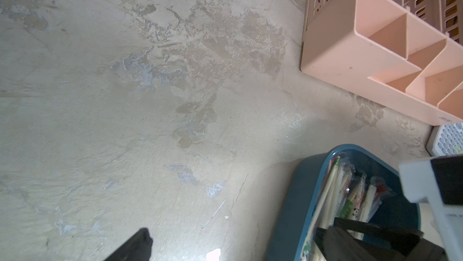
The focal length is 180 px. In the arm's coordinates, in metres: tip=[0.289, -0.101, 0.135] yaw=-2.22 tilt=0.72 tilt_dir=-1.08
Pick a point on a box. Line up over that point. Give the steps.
Box: pixel (292, 216)
Spot straight below the gripper: (207, 201)
Gap right in the picture ≈ 0.090 m
Gap up in the picture ≈ -0.016 m
Picture right, in the arm's axes = (cos(yaw), sin(yaw)) = (cos(-2.22), sin(-2.22)) = (-0.605, -0.797)
Picture up, in the arm's axes = (-sin(yaw), cos(yaw)) = (0.797, -0.605)
Move = gap right × picture right + gap up × picture up = 0.090 × (-0.605, -0.797) + (-0.016) × (0.797, -0.605) = (-0.067, -0.062) m
Target = tip + move = (0.289, -0.101) + (-0.067, -0.062) = (0.222, -0.163) m
Distance to move = √((-0.067)² + (-0.062)²) = 0.091 m
Lined up already (within 0.02 m)? 0.091 ≥ 0.02, so no
